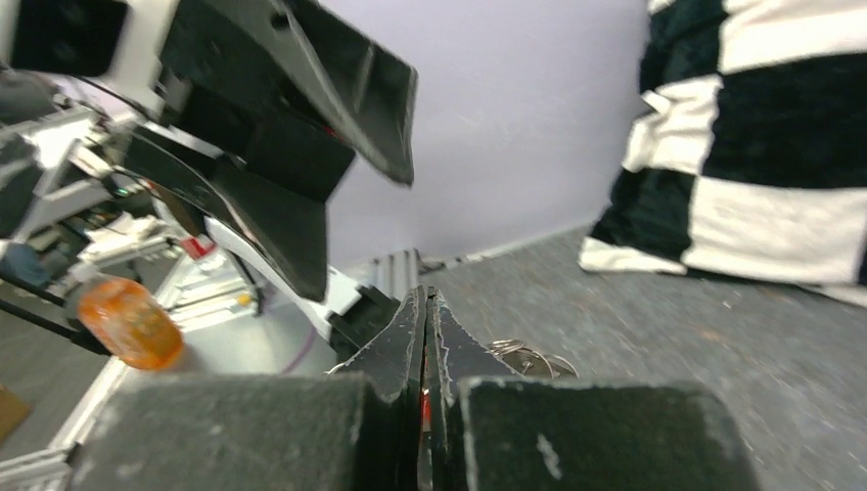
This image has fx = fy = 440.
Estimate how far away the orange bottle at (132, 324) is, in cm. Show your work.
Real span ≈ 20.9 cm
Edges: (75, 267), (171, 363)
Apparent span = sqrt((171 - 75)^2 + (363 - 267)^2) = 136 px
Distance from the camera = focal length * real span / apparent span = 440 * 20.9 / 136 = 67.6 cm
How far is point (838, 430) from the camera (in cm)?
38.9
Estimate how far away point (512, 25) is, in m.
0.637
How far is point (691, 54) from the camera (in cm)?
52.7
